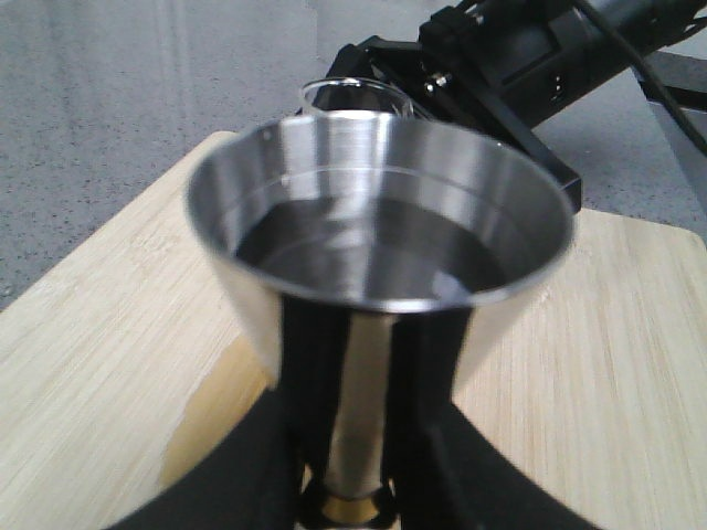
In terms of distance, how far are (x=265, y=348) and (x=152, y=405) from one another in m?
0.125

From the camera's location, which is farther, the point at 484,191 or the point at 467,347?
the point at 484,191

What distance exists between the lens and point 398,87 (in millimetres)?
278

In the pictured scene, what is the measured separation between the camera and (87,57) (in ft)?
1.478

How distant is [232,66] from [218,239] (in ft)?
1.429

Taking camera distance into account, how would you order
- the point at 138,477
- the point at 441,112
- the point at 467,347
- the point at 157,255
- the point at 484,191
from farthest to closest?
the point at 441,112 > the point at 157,255 > the point at 138,477 > the point at 484,191 > the point at 467,347

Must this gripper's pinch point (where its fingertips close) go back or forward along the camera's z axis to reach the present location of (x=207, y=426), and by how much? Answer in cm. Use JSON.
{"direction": "forward", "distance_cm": 5.3}

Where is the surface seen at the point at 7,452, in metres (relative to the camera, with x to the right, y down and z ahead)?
(-0.098, 0.059, 0.156)

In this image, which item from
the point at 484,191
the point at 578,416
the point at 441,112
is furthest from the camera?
the point at 441,112

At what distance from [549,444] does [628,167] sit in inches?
10.97

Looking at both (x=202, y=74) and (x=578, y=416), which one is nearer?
(x=578, y=416)

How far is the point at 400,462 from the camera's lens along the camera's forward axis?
0.089 metres

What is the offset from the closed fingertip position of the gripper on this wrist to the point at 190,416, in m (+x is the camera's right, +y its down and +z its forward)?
(-0.051, 0.022, 0.056)

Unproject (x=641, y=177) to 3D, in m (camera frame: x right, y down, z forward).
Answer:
(0.200, -0.046, 0.383)

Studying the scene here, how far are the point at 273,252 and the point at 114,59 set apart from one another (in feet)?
1.440

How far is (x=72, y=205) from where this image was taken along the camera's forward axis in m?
0.286

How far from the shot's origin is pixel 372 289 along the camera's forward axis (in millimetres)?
96

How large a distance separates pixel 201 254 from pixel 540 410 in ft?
0.487

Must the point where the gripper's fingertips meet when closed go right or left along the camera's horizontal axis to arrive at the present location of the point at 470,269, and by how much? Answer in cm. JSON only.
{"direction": "right", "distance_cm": 2.0}

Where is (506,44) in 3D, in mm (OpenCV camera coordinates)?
(68, -88, 243)

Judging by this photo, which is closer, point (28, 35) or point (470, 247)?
point (470, 247)

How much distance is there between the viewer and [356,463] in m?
0.084

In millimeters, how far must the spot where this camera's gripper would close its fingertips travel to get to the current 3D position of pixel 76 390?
107

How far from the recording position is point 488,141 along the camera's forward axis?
3.33 inches

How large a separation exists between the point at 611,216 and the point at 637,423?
0.141 meters

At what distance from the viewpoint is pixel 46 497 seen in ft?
0.482

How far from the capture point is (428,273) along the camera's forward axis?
94 mm
